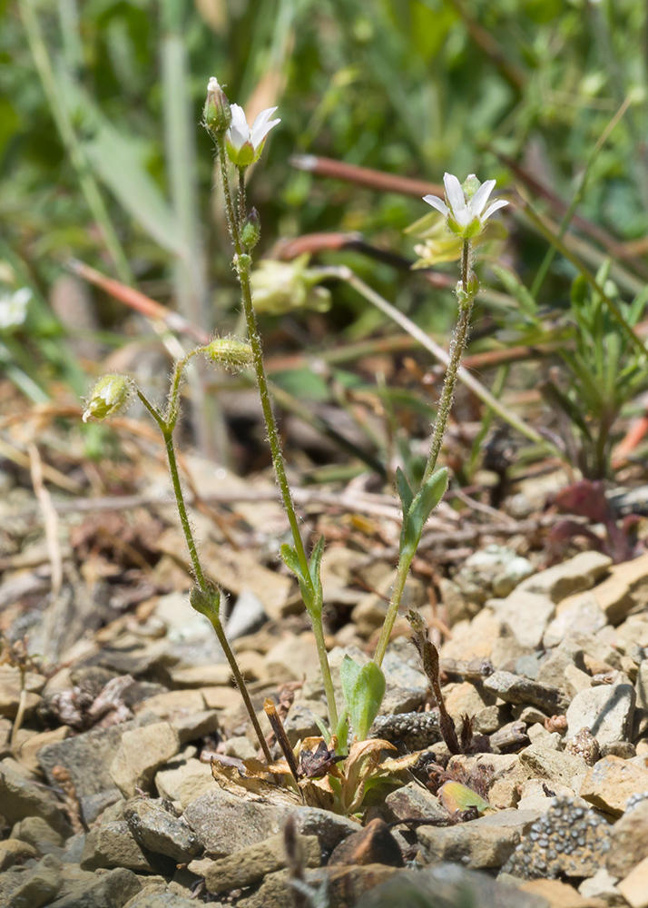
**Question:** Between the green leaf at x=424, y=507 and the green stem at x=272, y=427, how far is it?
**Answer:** 2.2 centimeters

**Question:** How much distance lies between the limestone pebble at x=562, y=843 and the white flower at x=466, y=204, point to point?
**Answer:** 7.9 centimeters

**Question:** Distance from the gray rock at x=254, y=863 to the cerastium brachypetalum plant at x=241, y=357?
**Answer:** 6.2 centimeters

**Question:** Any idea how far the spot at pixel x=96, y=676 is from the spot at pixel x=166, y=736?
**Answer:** 2.8 centimeters

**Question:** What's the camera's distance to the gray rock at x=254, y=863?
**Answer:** 15.8 centimeters

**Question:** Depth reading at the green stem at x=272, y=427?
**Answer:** 17.0 centimeters

